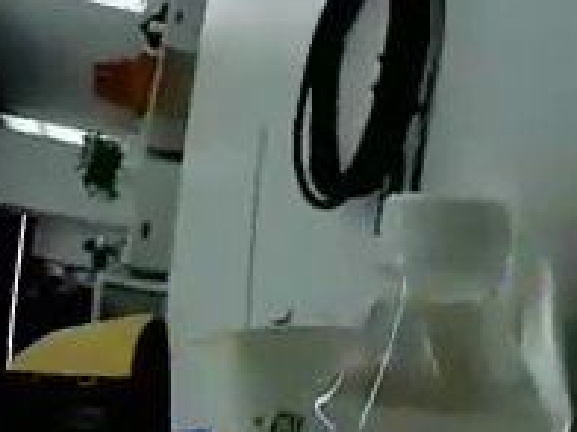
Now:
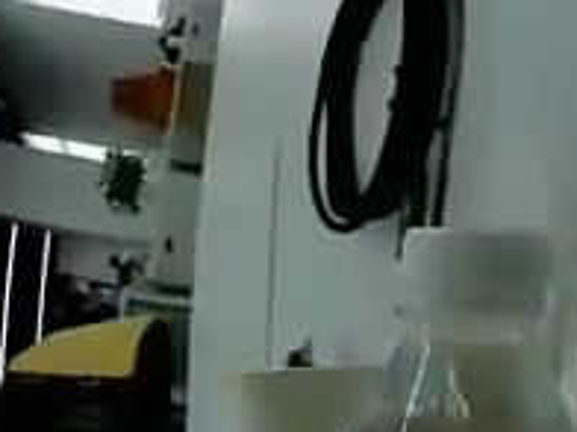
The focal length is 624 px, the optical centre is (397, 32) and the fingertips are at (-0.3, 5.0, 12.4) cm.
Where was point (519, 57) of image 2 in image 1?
[493, 50]
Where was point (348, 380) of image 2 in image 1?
[330, 338]
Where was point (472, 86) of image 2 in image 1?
[451, 76]
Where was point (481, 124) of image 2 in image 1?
[460, 113]
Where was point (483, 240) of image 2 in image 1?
[453, 206]
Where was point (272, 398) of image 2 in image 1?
[259, 354]
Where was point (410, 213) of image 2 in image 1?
[389, 189]
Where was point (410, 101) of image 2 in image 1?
[392, 86]
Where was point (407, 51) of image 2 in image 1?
[391, 40]
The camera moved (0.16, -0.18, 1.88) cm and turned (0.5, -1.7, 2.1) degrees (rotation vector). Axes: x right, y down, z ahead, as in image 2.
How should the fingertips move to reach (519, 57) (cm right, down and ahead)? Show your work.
In image 1: (493, 50)
Lens distortion: small
Corrected for the turn = (493, 50) rotated by (-0.5, 1.7, -2.1) degrees = (513, 52)
Shift in x = 513 - 519 = -6 px, too small to triangulate
Depth by eye ~ 19.2 cm
Right of the camera = (x - centre x) * depth / focal length = (519 - 397) * 19.2 / 624 = 3.8 cm
Down from the camera = (y - centre y) * depth / focal length = (57 - 32) * 19.2 / 624 = 0.8 cm
From the fingertips = (right, down, depth) - fingertips = (3.8, 0.8, 19.2) - (-0.3, 5.0, 12.4) = (4.1, -4.2, 6.8) cm
Between the fingers? no
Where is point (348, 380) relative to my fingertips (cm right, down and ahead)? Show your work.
In image 1: (330, 338)
Lens distortion: too large to triangulate
Depth by eye ~ 16.2 cm
Right of the camera ~ -1.4 cm
Down from the camera ~ 10.2 cm
From the fingertips = (right, down, depth) - fingertips = (-1.4, 10.2, 16.2) - (-0.3, 5.0, 12.4) = (-1.1, 5.2, 3.8) cm
Between the fingers? no
